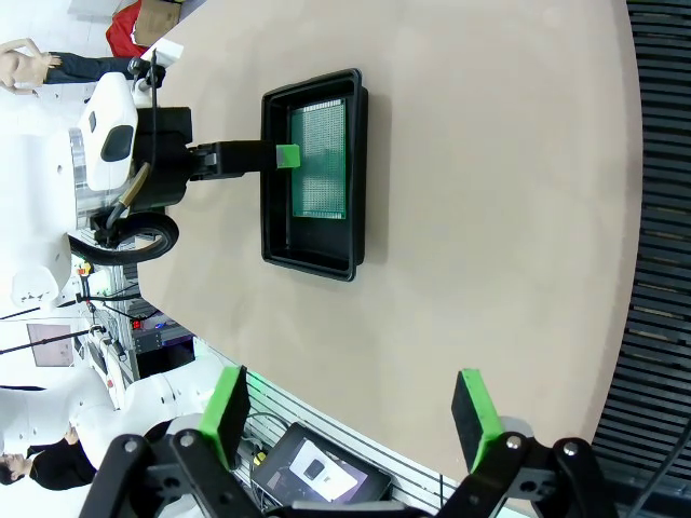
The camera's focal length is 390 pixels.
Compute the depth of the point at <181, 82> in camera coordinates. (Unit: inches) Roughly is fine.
23
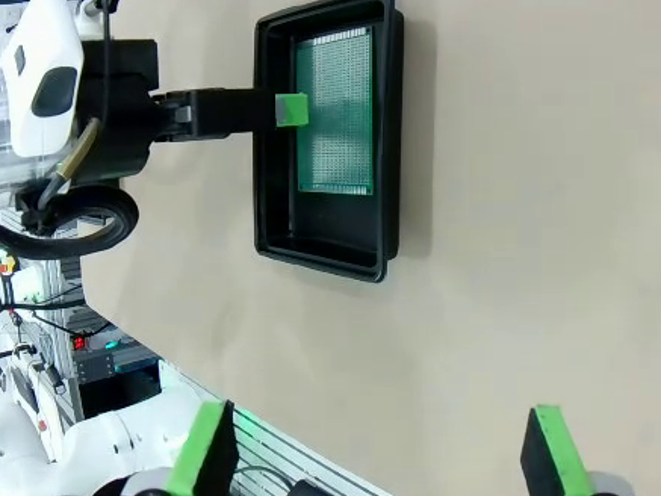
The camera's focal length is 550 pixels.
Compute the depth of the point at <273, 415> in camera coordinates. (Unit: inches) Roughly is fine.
20
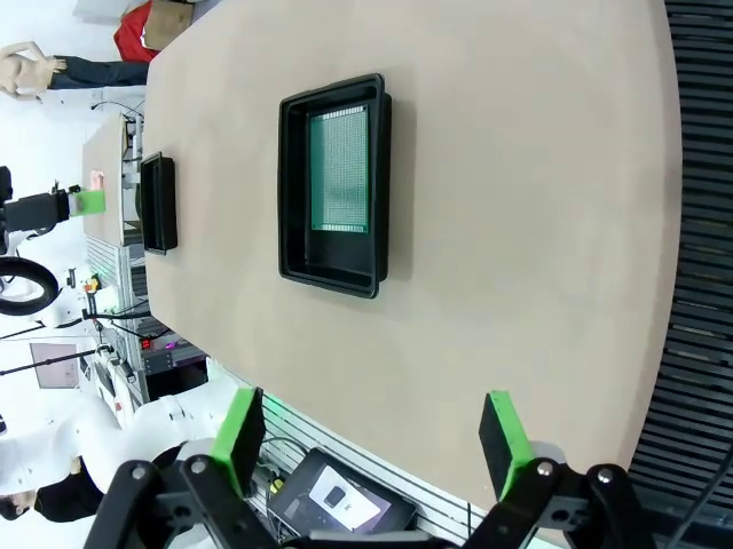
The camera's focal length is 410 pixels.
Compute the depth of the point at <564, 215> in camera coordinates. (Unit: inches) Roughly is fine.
10
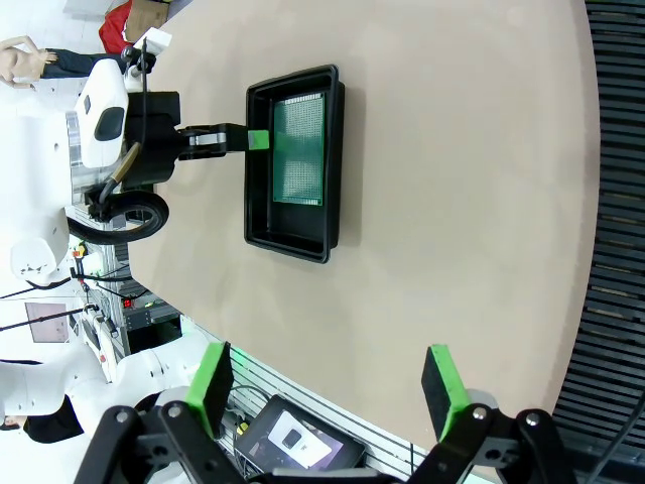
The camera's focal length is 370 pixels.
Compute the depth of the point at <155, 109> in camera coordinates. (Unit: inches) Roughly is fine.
11
